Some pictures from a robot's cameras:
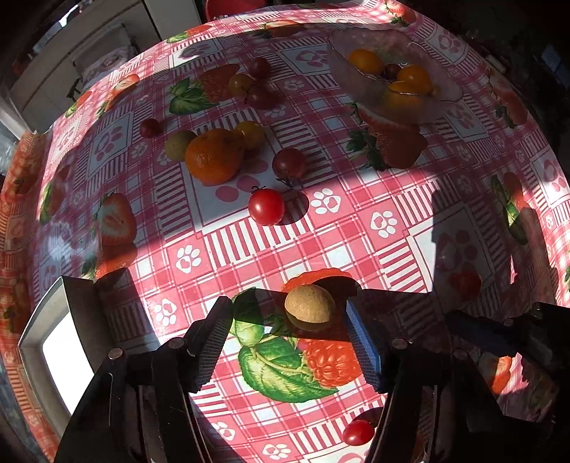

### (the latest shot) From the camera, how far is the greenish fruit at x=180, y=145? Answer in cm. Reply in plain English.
Its depth is about 13.3 cm.

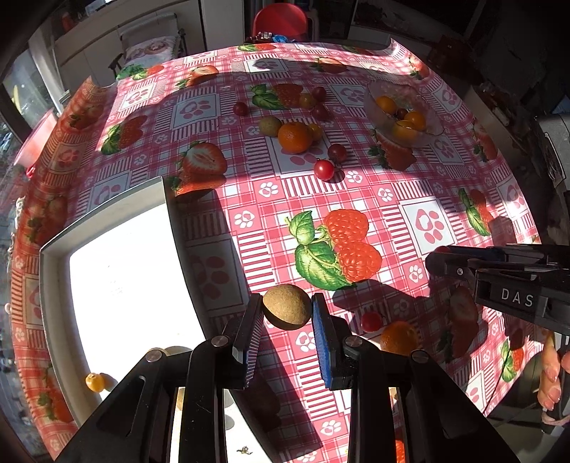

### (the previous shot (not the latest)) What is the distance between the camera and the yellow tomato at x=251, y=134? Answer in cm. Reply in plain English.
It's 13.6 cm away.

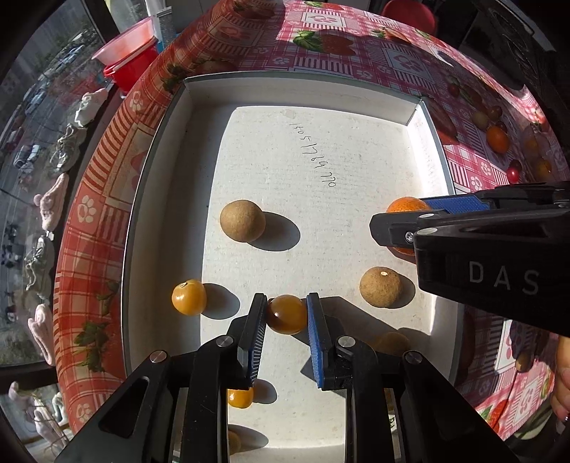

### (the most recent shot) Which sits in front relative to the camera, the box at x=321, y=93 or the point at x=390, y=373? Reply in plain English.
The point at x=390, y=373 is nearer.

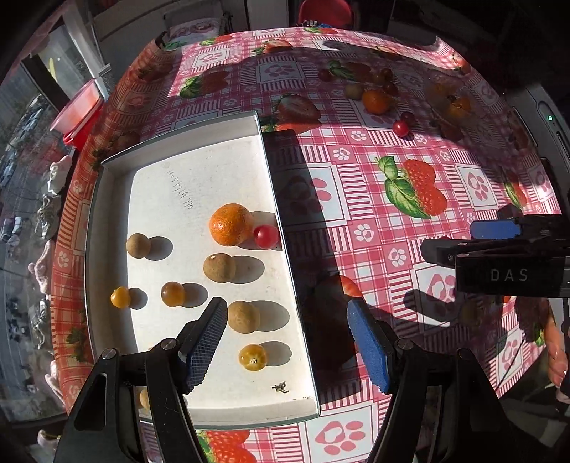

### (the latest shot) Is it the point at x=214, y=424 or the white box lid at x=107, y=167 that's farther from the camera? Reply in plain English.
The white box lid at x=107, y=167 is further.

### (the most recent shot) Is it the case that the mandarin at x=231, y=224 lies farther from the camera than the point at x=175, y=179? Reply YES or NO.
NO

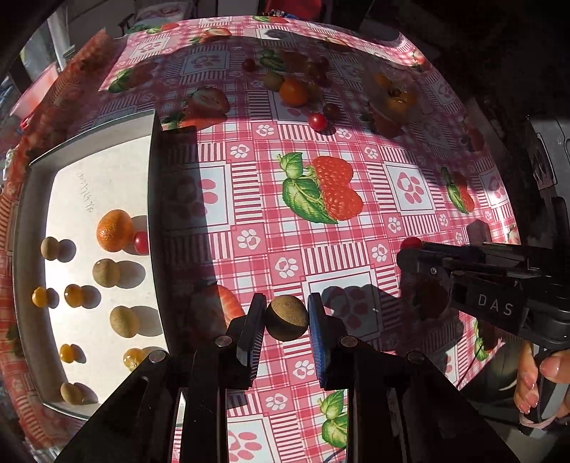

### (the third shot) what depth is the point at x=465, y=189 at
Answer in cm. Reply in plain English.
The point at x=465, y=189 sits about 16.1 cm away.

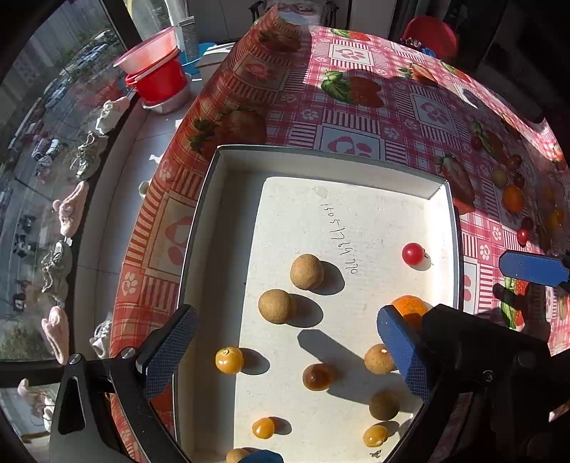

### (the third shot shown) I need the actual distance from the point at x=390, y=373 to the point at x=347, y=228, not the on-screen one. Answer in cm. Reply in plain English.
Just about 9.9 cm.

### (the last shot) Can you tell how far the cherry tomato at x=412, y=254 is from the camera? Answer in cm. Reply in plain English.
Maybe 16.0 cm.

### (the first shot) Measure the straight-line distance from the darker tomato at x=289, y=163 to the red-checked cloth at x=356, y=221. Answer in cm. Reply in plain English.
That's roughly 5.6 cm.

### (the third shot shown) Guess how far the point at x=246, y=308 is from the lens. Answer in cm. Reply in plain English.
About 13.2 cm.

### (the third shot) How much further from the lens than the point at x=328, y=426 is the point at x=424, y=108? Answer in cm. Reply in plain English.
2.2 cm farther.

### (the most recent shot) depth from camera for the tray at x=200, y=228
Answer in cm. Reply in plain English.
15.7 cm from the camera.

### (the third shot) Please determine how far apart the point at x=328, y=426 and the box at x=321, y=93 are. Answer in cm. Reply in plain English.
I get 26.0 cm.

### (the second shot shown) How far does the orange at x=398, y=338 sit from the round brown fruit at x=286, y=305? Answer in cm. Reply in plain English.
Roughly 11.6 cm.

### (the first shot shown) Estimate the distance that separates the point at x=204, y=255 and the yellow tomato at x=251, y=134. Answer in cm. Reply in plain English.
Approximately 8.7 cm.

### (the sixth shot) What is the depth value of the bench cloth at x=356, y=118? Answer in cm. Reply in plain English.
Roughly 21.9 cm from the viewpoint.

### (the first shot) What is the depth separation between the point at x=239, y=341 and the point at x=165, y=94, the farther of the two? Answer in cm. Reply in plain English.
Around 5.6 cm, I think.

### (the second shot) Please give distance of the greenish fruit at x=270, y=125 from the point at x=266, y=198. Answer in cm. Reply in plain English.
approx 9.1 cm

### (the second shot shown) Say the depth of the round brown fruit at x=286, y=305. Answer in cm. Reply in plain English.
About 10.5 cm.

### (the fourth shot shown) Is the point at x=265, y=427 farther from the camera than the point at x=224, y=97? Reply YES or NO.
NO

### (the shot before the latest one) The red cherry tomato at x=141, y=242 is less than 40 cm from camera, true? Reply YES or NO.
YES

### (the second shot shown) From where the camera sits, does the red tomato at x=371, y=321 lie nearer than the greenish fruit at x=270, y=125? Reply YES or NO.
YES

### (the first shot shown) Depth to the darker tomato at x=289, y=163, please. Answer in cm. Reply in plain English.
The darker tomato at x=289, y=163 sits about 12.8 cm away.

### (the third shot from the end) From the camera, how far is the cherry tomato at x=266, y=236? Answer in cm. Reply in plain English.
Close to 18.1 cm.

